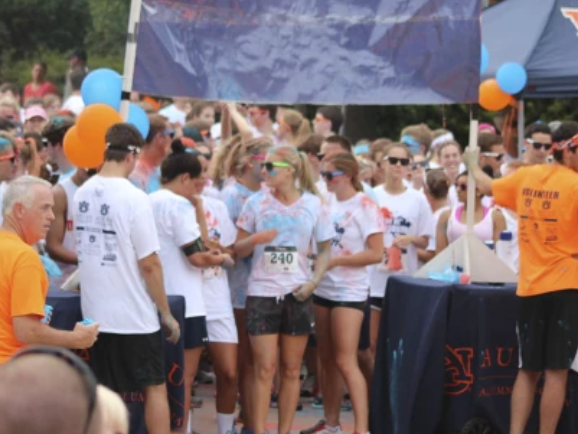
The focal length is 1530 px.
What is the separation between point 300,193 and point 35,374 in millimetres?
7804

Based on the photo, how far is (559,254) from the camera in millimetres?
9987

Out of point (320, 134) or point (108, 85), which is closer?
point (108, 85)

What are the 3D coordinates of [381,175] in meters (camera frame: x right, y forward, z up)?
(0.82, 13.59, 0.37)

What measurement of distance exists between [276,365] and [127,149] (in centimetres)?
278

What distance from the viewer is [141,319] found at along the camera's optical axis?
8.90 meters

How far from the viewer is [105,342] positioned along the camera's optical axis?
353 inches

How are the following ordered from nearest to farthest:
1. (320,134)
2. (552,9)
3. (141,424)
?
(141,424) → (320,134) → (552,9)

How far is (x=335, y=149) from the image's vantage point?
1157cm

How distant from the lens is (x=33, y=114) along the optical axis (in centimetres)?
1406

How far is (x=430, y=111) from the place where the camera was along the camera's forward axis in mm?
26327

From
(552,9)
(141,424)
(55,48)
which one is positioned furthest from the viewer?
(55,48)

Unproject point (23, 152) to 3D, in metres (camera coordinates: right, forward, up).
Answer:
(-1.87, 10.73, 0.46)

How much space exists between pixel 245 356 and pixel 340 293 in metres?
0.83

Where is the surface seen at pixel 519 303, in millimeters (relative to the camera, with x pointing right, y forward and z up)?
(1539, 10297, -576)

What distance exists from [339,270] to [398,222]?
1.77 m

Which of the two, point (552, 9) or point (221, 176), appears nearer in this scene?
point (221, 176)

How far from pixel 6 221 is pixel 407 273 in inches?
216

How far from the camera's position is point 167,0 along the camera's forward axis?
10.7 m

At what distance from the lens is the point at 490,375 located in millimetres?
10584

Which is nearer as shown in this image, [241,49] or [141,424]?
[141,424]

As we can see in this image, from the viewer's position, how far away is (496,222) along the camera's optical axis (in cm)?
1230

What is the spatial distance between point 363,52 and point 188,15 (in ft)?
4.74
